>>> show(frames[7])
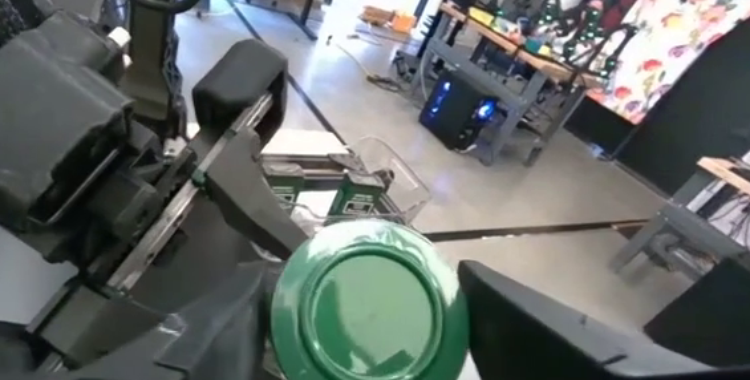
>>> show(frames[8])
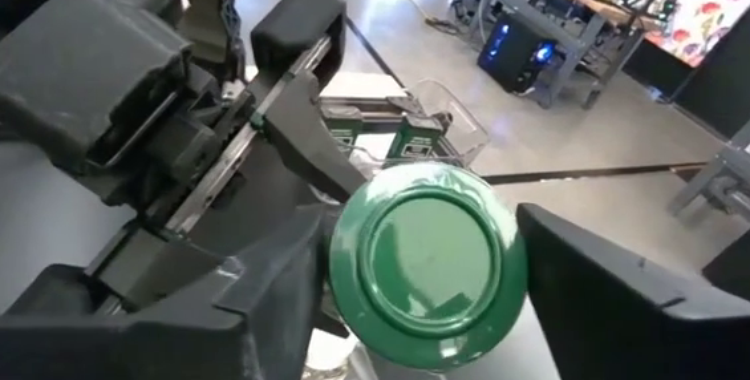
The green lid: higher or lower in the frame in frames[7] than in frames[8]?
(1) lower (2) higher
(1)
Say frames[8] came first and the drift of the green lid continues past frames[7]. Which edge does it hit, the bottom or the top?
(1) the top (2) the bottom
(2)
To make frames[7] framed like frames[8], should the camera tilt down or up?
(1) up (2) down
(2)
